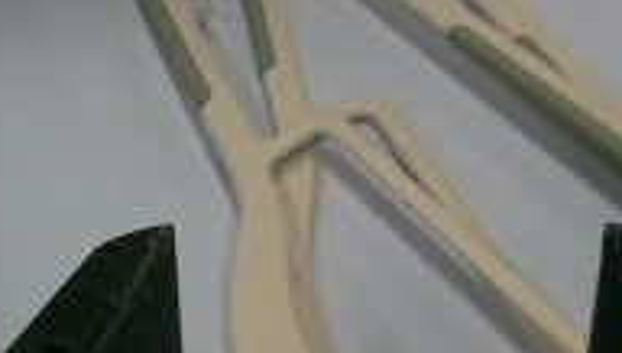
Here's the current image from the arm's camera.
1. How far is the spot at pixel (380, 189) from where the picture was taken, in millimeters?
Close to 199 mm.
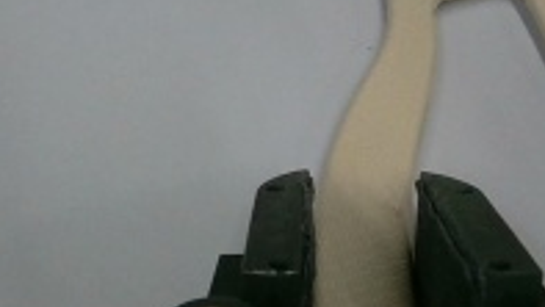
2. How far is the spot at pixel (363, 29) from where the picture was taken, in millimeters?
Close to 124 mm.
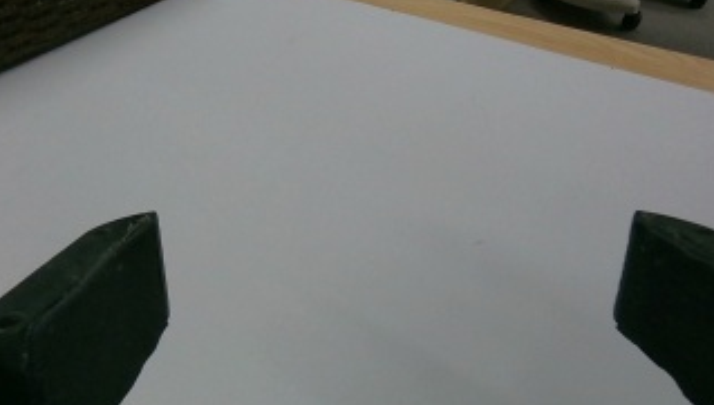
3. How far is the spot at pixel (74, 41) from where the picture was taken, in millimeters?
Close to 438 mm.
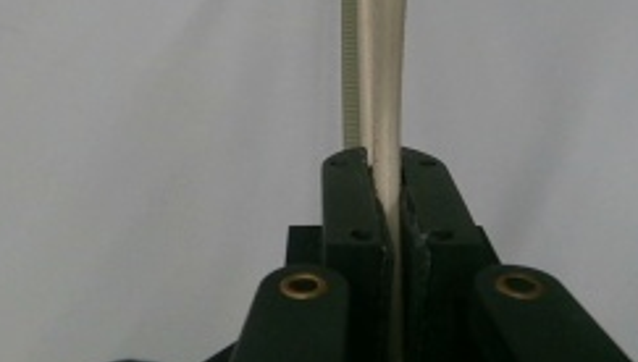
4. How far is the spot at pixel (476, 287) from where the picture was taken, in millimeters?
Close to 74 mm.
